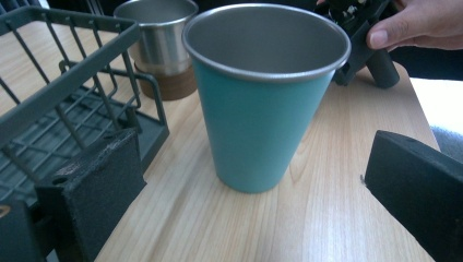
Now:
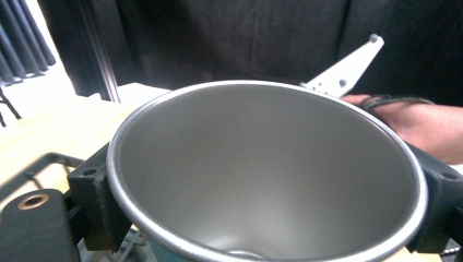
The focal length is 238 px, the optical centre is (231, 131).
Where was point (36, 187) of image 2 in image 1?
[25, 85]
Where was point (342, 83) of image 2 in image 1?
out of view
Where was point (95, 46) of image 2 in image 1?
out of view
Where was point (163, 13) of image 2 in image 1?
out of view
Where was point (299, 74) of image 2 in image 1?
hidden
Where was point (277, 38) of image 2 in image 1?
out of view
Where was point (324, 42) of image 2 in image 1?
out of view
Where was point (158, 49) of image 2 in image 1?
out of view
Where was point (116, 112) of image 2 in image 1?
hidden
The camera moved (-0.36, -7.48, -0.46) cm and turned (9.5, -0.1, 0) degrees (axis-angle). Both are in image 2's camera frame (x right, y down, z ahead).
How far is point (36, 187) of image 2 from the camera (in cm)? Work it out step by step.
In image 1: (25, 85)
Lens distortion: small
With the camera's turn undone = (25, 85) rotated by (-9.5, 0.1, 0) degrees = (29, 125)
Disparity in y = 125 - 187 = -62 px
Pixels from centre = 125 - 131 = -6 px
Depth = (focal length * move down - pixels from centre * move ahead) / disparity = (238 * (-7.48) - (-6) * (-0.46)) / (-62) = (-1780.24 - 2.76) / (-62) = -1783 / (-62) = 28.8 cm
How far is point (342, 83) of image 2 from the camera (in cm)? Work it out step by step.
In image 1: out of view, so can't triangulate
Estimated depth: about 22.3 cm
